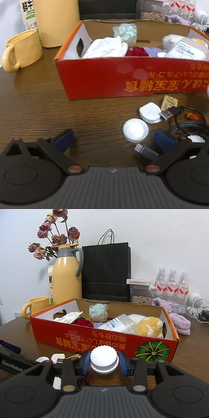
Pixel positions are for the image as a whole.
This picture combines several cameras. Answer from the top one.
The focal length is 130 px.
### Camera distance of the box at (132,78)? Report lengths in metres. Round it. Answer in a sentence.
The estimated depth of the box at (132,78) from the camera is 0.18 m.

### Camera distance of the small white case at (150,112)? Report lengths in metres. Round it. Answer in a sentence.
The estimated depth of the small white case at (150,112) from the camera is 0.17 m.

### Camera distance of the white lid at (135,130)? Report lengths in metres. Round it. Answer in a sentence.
The estimated depth of the white lid at (135,130) from the camera is 0.15 m.

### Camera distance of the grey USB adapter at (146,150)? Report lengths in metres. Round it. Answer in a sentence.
The estimated depth of the grey USB adapter at (146,150) from the camera is 0.13 m.

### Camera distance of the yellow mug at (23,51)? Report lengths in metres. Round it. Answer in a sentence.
The estimated depth of the yellow mug at (23,51) from the camera is 0.26 m.

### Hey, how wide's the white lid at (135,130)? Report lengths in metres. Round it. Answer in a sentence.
To grasp the white lid at (135,130), the gripper must open about 0.03 m.

